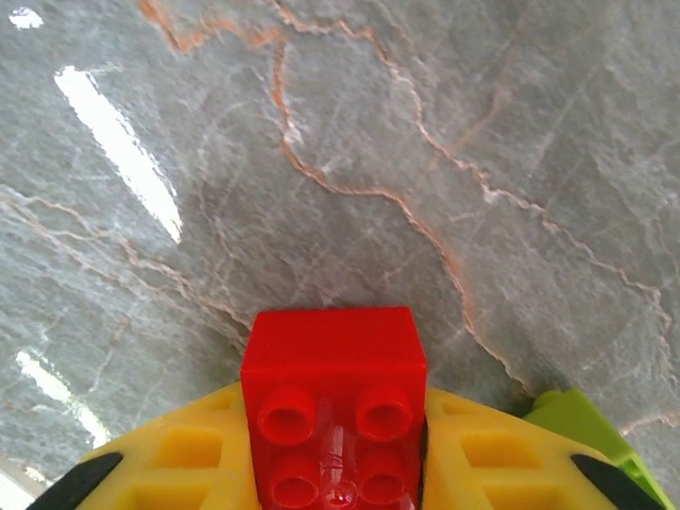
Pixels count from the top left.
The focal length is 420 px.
Range to the red lego? Write 'N/A' for anything that's not in the picture.
=> 7.2 centimetres
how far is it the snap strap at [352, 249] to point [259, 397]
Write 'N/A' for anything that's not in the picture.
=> N/A
